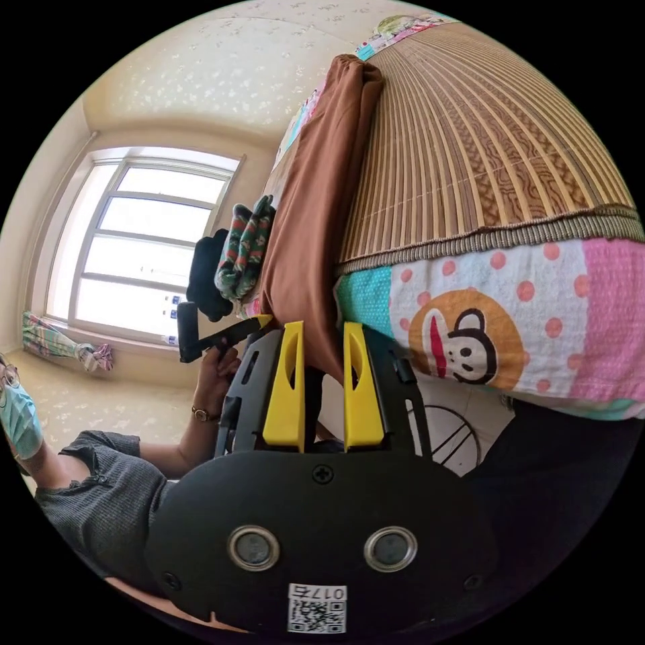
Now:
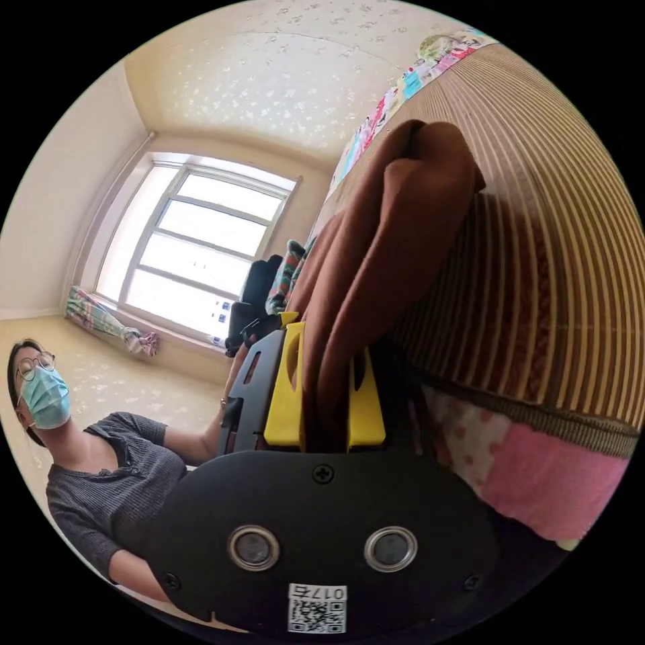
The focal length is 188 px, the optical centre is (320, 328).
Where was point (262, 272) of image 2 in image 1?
[208, 248]
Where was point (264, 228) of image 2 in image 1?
[208, 212]
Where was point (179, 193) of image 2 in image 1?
[119, 188]
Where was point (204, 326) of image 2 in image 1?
[156, 327]
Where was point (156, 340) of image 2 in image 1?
[110, 352]
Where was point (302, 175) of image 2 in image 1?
[245, 154]
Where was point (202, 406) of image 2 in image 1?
[170, 413]
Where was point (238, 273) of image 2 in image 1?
[185, 262]
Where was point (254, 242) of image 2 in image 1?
[199, 229]
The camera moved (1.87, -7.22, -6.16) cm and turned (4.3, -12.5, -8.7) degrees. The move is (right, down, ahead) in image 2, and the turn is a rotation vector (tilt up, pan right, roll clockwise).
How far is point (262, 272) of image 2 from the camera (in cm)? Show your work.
In image 1: (208, 248)
Lens distortion: too large to triangulate
Depth ≈ 78.1 cm
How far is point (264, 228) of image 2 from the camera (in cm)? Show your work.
In image 1: (208, 212)
Lens distortion: too large to triangulate
Depth ≈ 159.2 cm
